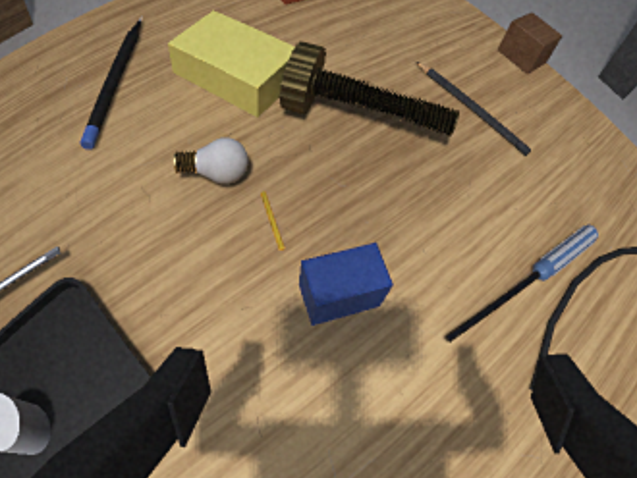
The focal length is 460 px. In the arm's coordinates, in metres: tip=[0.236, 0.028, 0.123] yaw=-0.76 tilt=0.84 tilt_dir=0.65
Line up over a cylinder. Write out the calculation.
Cylinder: at (12, 424)
Spot straight below the gripper: (332, 414)
Offset right in the image ≈ -0.155 m
Offset up in the image ≈ -0.031 m
Image right, in the arm's axes = (cos(yaw), sin(yaw)) = (cos(-0.76), sin(-0.76)) = (0.725, -0.689)
Image up, in the arm's axes = (-sin(yaw), cos(yaw)) = (0.689, 0.725)
Move = offset right × image right + offset up × image up = -0.155 × (0.725, -0.689) + (-0.031) × (0.689, 0.725) = (-0.134, 0.084) m
New position = tip + move = (0.236, 0.028) + (-0.134, 0.084) = (0.102, 0.112) m
Distance to move = √((-0.134)² + 0.084²) = 0.158 m
Lined up before moving (within 0.02 m)? 0.158 ≥ 0.02, so no
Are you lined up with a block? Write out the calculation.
Block: at (344, 282)
Spot straight below the gripper: (332, 414)
Offset right in the image ≈ -0.001 m
Offset up in the image ≈ 0.060 m
Image right, in the arm's axes = (cos(yaw), sin(yaw)) = (cos(-0.76), sin(-0.76)) = (0.725, -0.689)
Image up, in the arm's axes = (-sin(yaw), cos(yaw)) = (0.689, 0.725)
Move = offset right × image right + offset up × image up = -0.001 × (0.725, -0.689) + 0.060 × (0.689, 0.725) = (0.041, 0.044) m
New position = tip + move = (0.236, 0.028) + (0.041, 0.044) = (0.277, 0.072) m
Distance to move = √(0.041² + 0.044²) = 0.060 m
Lined up (within 0.02 m)? 0.060 ≥ 0.02, so no
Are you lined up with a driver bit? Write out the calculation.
Driver bit: at (273, 222)
Spot straight below the gripper: (332, 414)
Offset right in the image ≈ -0.040 m
Offset up in the image ≈ 0.106 m
Image right, in the arm's axes = (cos(yaw), sin(yaw)) = (cos(-0.76), sin(-0.76)) = (0.725, -0.689)
Image up, in the arm's axes = (-sin(yaw), cos(yaw)) = (0.689, 0.725)
Move = offset right × image right + offset up × image up = -0.040 × (0.725, -0.689) + 0.106 × (0.689, 0.725) = (0.044, 0.104) m
New position = tip + move = (0.236, 0.028) + (0.044, 0.104) = (0.280, 0.132) m
Distance to move = √(0.044² + 0.104²) = 0.113 m
Lined up (within 0.02 m)? 0.113 ≥ 0.02, so no
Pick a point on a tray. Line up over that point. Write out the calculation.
Tray: at (45, 372)
Spot straight below the gripper: (332, 414)
Offset right in the image ≈ -0.159 m
Offset up in the image ≈ 0.001 m
Image right, in the arm's axes = (cos(yaw), sin(yaw)) = (cos(-0.76), sin(-0.76)) = (0.725, -0.689)
Image up, in the arm's axes = (-sin(yaw), cos(yaw)) = (0.689, 0.725)
Move = offset right × image right + offset up × image up = -0.159 × (0.725, -0.689) + 0.001 × (0.689, 0.725) = (-0.115, 0.110) m
New position = tip + move = (0.236, 0.028) + (-0.115, 0.110) = (0.121, 0.138) m
Distance to move = √((-0.115)² + 0.110²) = 0.159 m
Lined up before moving (within 0.02 m)? 0.159 ≥ 0.02, so no
